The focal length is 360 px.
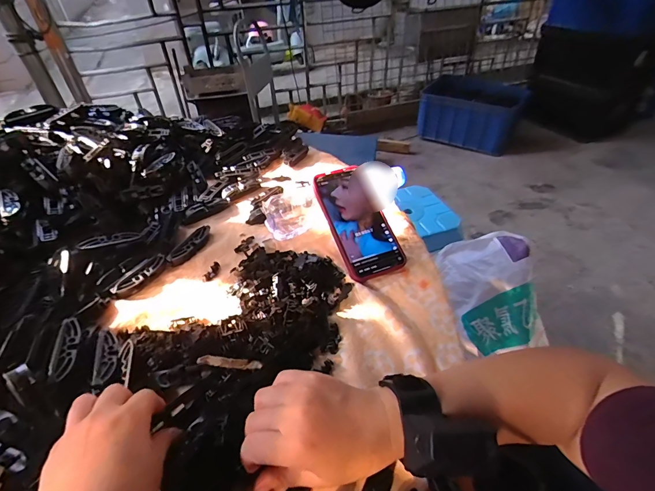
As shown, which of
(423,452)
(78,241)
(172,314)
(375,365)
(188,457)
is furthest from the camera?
(78,241)

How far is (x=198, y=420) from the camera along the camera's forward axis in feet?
1.019

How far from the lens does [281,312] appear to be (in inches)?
14.99

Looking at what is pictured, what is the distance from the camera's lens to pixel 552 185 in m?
2.180

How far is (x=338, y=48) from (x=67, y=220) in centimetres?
244.4

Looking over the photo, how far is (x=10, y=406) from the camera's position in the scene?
0.987 ft

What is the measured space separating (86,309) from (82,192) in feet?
0.629

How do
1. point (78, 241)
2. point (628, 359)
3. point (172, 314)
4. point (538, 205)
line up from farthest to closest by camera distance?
1. point (538, 205)
2. point (628, 359)
3. point (78, 241)
4. point (172, 314)

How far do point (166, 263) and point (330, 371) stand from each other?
261mm

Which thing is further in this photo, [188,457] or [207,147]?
[207,147]

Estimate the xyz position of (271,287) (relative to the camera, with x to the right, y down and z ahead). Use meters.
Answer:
(-0.064, 0.048, 0.411)

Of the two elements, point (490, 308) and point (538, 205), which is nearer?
point (490, 308)

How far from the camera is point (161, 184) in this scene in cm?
56.6

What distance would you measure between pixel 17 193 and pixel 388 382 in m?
0.513

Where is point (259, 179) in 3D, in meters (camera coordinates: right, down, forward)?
(-0.118, -0.114, 0.623)

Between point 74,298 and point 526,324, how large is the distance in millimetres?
831

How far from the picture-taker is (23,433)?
0.947 ft

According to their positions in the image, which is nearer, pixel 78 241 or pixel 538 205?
pixel 78 241

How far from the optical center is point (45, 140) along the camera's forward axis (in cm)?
54.0

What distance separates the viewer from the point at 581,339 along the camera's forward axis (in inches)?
60.79

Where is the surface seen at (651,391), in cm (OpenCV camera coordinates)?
(25.1, 11.3, 27.8)

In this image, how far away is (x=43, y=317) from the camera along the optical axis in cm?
37.3

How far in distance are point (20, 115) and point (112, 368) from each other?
1.587 feet
